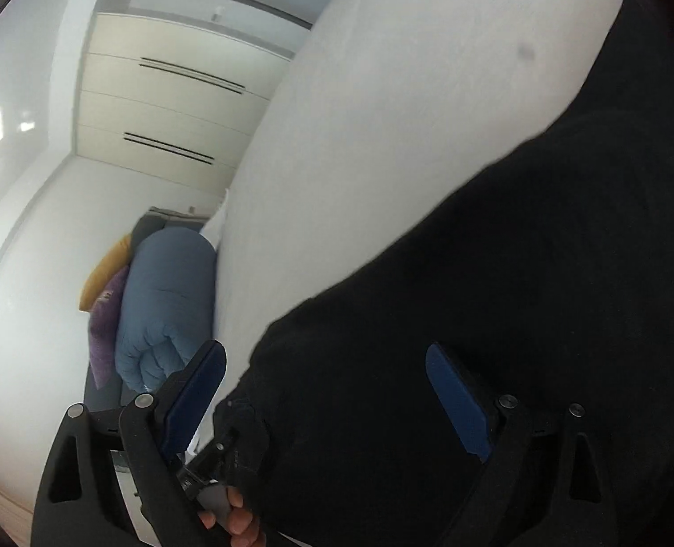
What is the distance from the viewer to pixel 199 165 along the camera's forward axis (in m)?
2.619

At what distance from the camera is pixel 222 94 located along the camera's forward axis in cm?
203.2

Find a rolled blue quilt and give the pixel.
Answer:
(163, 302)

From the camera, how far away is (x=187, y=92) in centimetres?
188.8

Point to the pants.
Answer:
[488,315]

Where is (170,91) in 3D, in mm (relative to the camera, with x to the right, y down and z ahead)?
(-1566, -1735, 1808)

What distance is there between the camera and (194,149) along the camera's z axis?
2.430m

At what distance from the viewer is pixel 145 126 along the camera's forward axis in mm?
2003

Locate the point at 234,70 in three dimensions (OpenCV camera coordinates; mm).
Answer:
(-921, -1861, 1875)

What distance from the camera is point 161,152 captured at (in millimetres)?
2309

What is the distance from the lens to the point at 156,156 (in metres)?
2.324

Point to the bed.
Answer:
[377,160]

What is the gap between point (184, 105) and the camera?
199.4cm
